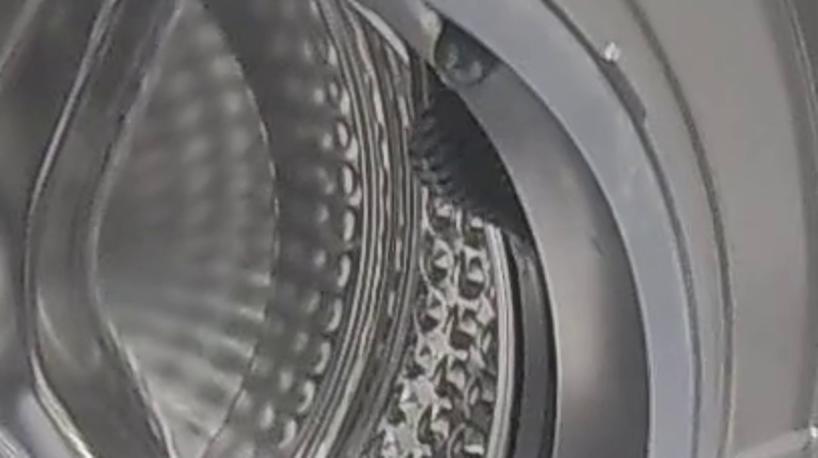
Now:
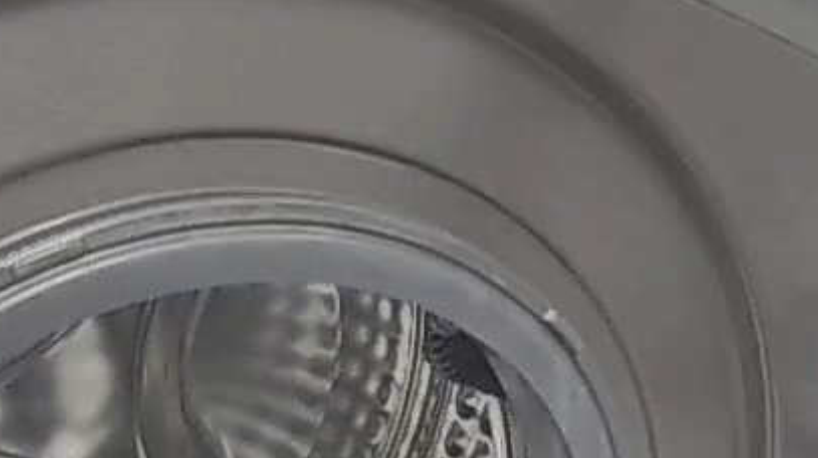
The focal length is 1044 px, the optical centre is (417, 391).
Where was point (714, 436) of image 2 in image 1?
[801, 265]
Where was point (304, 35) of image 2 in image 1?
out of view
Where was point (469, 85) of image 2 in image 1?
out of view
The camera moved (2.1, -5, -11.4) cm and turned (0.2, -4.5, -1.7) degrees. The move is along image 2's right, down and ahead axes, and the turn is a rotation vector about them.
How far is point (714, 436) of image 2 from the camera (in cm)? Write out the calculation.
Match in image 1: (801, 265)
Lens distortion: too large to triangulate
Depth ≈ 40.2 cm
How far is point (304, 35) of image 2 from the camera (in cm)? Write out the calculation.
Match in image 1: out of view, so can't triangulate
Depth ≈ 26.9 cm
